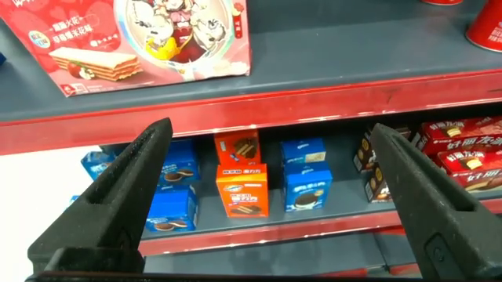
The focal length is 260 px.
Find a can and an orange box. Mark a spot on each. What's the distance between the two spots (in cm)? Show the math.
Can: pixel (483, 34), depth ≈ 31.1 cm
Orange box: pixel (241, 179), depth ≈ 48.5 cm
Offset in the image plane ≈ 36.3 cm
Depth offset = 48.5 − 31.1 = 17.4 cm
Straight-line distance = √(offset in the image plane² + depth offset²) = √(36.3² + 17.4²) = 40.3 cm
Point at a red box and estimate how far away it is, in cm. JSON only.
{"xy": [108, 45], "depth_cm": 24.9}
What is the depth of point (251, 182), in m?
0.489
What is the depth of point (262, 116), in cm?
30.0
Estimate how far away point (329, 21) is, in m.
0.380
